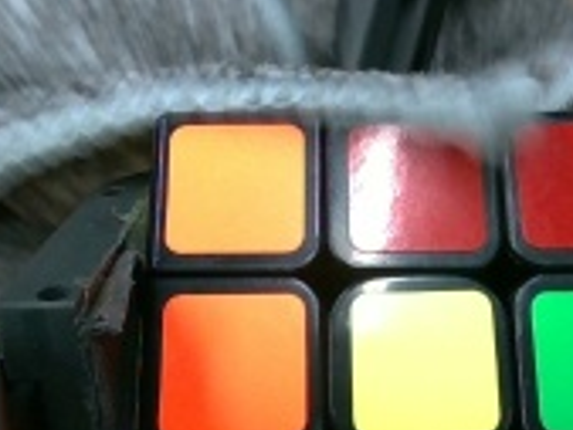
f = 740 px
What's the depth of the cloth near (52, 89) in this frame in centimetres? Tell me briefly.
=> 12.0 centimetres or so.
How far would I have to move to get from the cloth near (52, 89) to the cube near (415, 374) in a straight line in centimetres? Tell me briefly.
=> About 7.5 centimetres apart.
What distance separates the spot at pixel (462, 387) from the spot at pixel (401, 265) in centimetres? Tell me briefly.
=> Somewhere around 1.5 centimetres.
